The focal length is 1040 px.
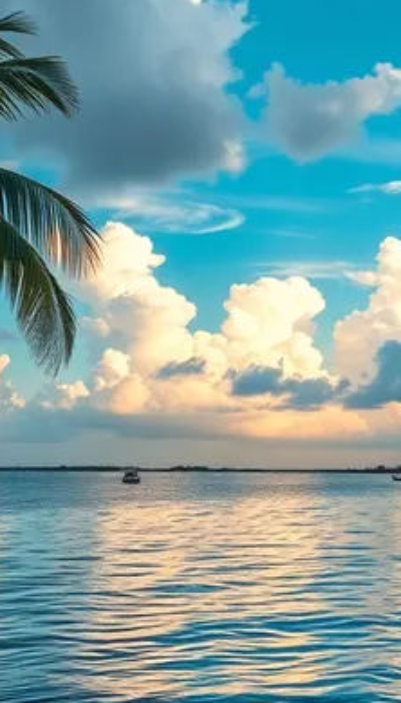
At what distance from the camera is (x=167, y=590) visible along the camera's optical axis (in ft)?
90.4

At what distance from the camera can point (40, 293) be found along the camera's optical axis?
14683 mm

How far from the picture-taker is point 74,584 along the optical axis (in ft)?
96.6

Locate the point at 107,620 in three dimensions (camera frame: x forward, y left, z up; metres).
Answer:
(21.45, 1.93, -5.60)

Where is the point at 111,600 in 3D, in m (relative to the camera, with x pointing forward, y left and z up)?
(25.21, 2.18, -6.09)

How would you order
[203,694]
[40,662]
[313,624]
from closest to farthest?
[203,694]
[40,662]
[313,624]

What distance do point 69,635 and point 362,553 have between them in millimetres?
23214

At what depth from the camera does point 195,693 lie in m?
13.8

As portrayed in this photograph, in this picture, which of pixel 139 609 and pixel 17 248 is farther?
pixel 139 609

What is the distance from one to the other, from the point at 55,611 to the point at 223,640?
588cm

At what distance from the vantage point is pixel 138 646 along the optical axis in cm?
1804

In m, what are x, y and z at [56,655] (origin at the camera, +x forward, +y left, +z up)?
(17.17, 2.39, -5.05)

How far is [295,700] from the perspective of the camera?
13137 millimetres

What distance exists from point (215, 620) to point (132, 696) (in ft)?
24.9

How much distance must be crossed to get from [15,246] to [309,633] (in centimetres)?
941

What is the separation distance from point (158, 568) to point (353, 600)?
38.4 feet

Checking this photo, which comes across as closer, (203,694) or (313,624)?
(203,694)

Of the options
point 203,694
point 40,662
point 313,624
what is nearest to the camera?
point 203,694

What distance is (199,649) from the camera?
17384mm

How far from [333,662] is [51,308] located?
693 cm

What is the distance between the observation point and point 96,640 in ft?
61.5

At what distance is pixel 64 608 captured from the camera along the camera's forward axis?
23.7 metres
